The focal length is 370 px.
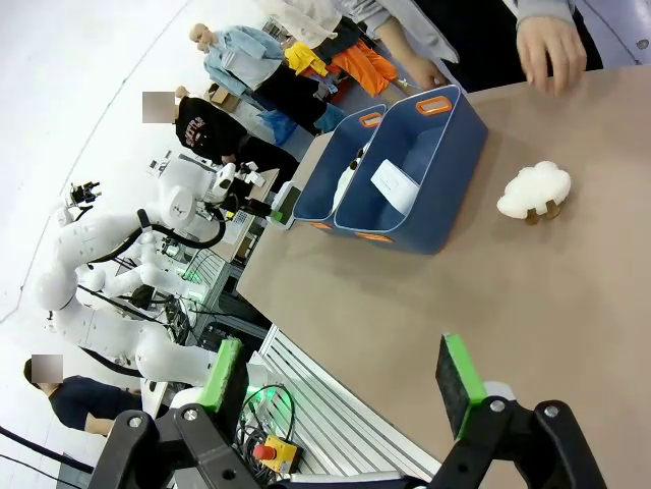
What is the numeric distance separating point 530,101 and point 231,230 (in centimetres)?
190.4

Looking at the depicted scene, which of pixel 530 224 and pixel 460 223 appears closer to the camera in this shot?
pixel 530 224

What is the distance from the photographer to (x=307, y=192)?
84.0 cm

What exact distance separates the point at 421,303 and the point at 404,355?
0.262 ft

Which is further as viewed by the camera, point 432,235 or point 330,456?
point 330,456

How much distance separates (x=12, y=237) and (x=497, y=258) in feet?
15.347

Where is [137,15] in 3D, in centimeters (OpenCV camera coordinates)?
(-216.2, -270.2, 323.4)

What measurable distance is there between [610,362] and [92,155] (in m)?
4.405

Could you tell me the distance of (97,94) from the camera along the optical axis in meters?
3.281

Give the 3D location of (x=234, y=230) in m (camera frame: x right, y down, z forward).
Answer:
(-0.544, -0.125, 2.144)

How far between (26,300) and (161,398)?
2.960 metres

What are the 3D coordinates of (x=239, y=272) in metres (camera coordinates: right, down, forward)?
(-0.497, 0.117, 2.077)

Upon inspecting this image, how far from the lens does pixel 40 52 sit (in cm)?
280.5

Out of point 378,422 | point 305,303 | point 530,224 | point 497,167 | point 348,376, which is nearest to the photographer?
point 530,224

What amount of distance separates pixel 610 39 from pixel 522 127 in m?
1.592

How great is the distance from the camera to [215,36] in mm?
2539

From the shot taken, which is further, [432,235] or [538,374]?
[432,235]

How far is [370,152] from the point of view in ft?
2.211

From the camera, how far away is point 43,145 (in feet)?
10.228

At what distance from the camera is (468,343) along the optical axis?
43.0cm

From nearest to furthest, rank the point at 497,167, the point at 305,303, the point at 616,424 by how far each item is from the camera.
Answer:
1. the point at 616,424
2. the point at 497,167
3. the point at 305,303

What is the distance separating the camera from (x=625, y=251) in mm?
304

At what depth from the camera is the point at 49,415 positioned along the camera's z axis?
317.4 cm
